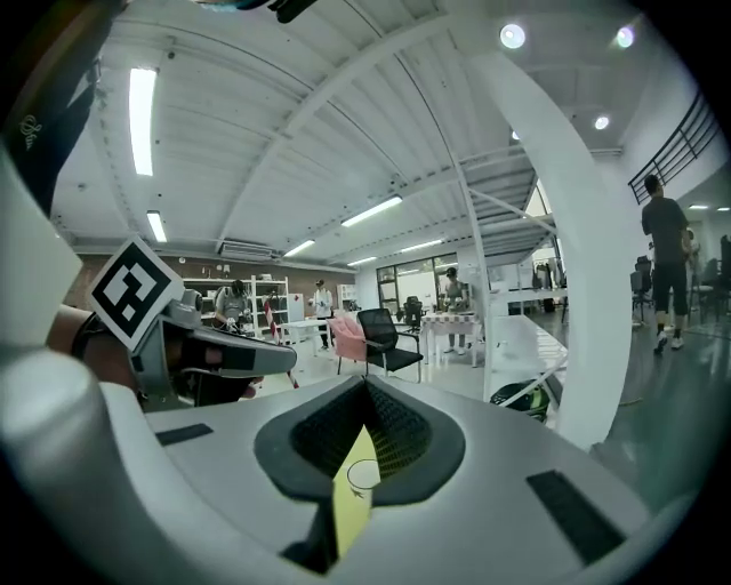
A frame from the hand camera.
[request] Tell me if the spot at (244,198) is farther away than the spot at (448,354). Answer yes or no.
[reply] No
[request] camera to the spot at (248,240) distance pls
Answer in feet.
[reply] 13 feet
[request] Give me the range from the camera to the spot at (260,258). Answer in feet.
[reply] 15 feet
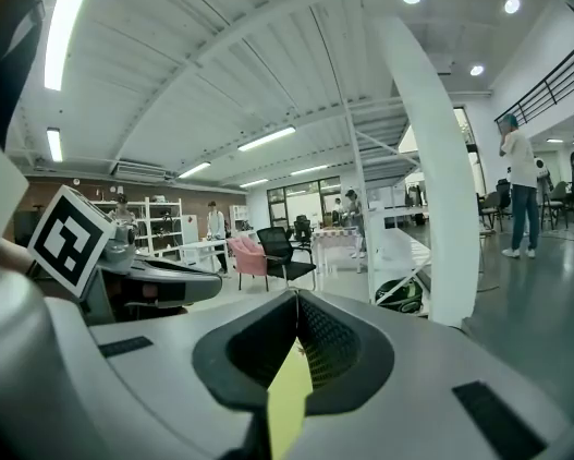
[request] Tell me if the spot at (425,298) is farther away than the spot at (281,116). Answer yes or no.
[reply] No
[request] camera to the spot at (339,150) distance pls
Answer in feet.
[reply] 14 feet
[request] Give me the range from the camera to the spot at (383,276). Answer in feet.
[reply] 6 feet
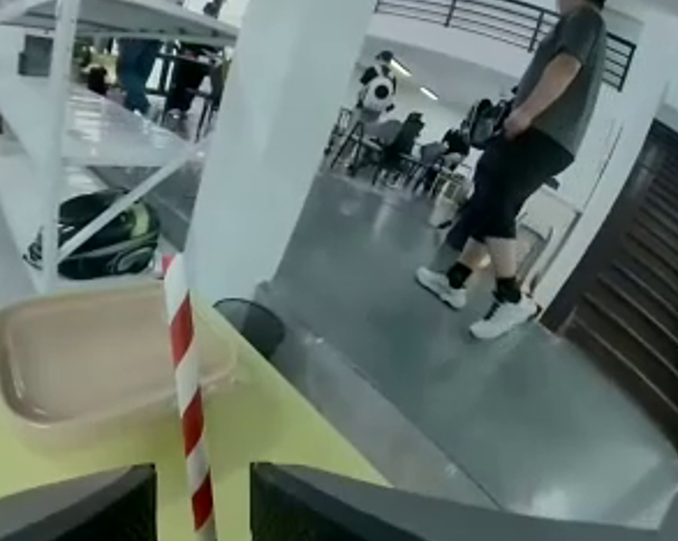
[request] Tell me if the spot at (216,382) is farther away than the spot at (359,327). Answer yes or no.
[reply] No
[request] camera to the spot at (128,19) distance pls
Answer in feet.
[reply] 3 feet
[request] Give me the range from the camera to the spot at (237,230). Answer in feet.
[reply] 3 feet
